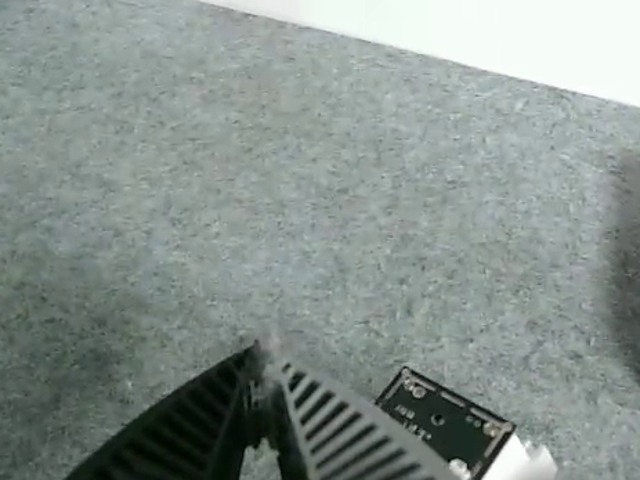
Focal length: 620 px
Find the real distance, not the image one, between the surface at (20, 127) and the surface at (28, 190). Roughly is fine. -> approximately 6 centimetres
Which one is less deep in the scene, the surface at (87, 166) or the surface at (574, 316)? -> the surface at (574, 316)
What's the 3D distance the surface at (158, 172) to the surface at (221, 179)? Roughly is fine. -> approximately 4 centimetres
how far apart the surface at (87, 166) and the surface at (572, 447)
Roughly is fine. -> approximately 32 centimetres
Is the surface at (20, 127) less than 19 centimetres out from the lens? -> no
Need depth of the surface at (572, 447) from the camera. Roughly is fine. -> approximately 29 centimetres
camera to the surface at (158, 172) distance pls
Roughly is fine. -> approximately 39 centimetres
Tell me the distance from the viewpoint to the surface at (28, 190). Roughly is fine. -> approximately 38 centimetres
